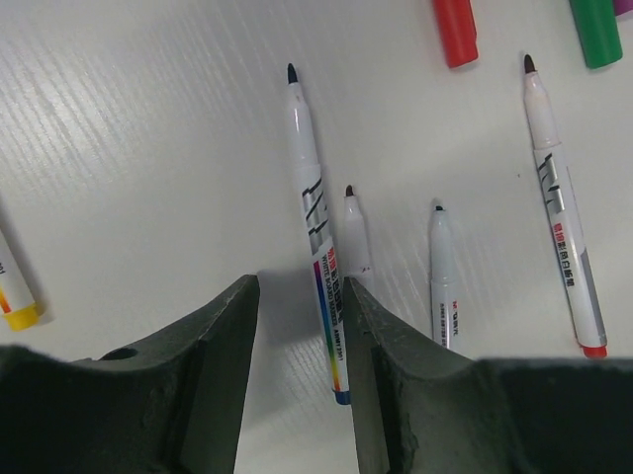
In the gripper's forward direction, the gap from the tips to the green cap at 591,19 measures 7.3 centimetres.
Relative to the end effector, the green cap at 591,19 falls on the right.
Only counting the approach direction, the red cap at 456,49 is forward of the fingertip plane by 6.0 centimetres.
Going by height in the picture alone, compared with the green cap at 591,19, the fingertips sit lower.
